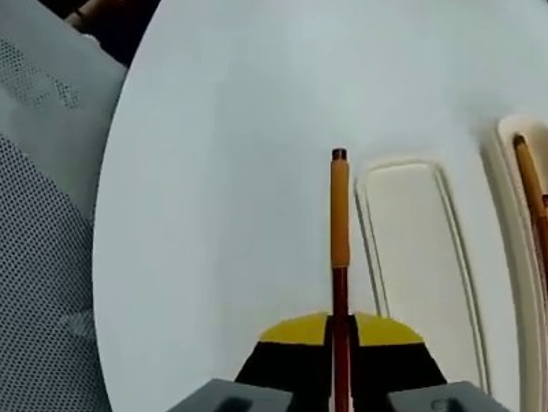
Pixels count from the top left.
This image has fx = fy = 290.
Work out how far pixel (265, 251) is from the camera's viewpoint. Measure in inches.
6.2 inches
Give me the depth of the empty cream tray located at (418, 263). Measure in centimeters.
13.9 centimeters
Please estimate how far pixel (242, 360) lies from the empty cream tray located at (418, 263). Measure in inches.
4.3 inches
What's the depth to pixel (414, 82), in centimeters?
17.7 centimeters
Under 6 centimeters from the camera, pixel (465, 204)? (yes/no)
no
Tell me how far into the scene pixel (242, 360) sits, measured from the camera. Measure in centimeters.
14.1 centimeters
